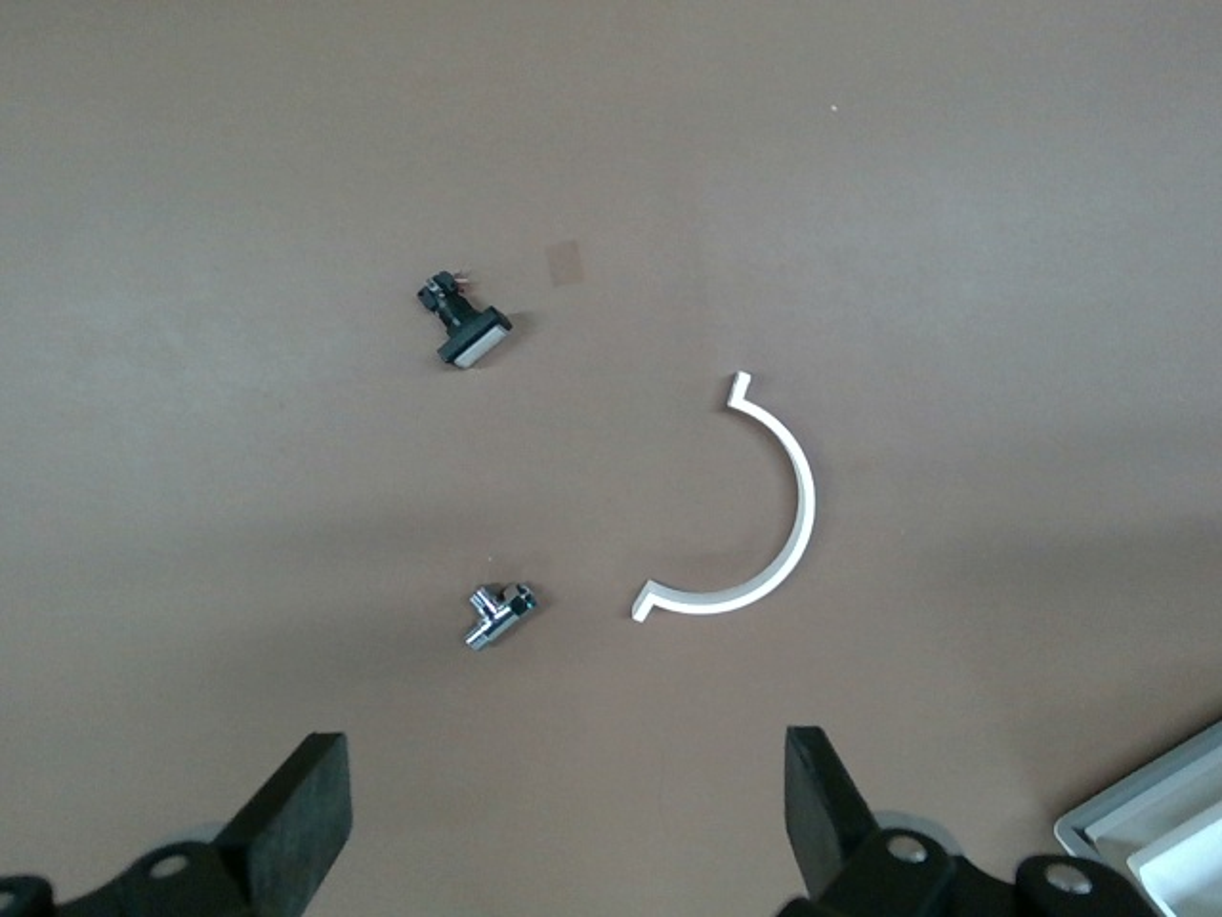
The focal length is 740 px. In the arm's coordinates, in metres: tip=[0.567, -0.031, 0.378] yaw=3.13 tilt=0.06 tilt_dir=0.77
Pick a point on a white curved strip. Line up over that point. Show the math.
White curved strip: pixel (690, 602)
Where the gripper would land: (625, 482)
Error right in the picture ~ 0.047 m
Error up in the picture ~ -0.088 m
Picture right, in the arm's axes = (cos(yaw), sin(yaw)) = (cos(3.13), sin(3.13)) = (-1.000, 0.012)
Picture up, in the arm's axes = (-sin(yaw), cos(yaw)) = (-0.012, -1.000)
Move = error right * picture right + error up * picture up = 0.047 * (-1.000, 0.012) + (-0.088) * (-0.012, -1.000) = (-0.046, 0.089) m
New position = tip + move = (0.567, -0.031) + (-0.046, 0.089) = (0.521, 0.058) m
Length of the move = sqrt((-0.046)**2 + 0.089**2) = 0.100 m
Lined up already (within 0.02 m)? 0.100 >= 0.02, so no
